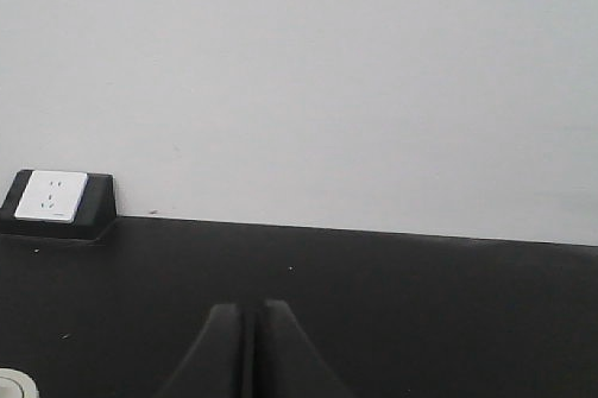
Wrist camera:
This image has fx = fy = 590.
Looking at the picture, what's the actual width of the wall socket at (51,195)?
0.088m wide.

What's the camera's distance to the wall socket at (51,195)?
The camera is 0.862m from the wall socket at (51,195).

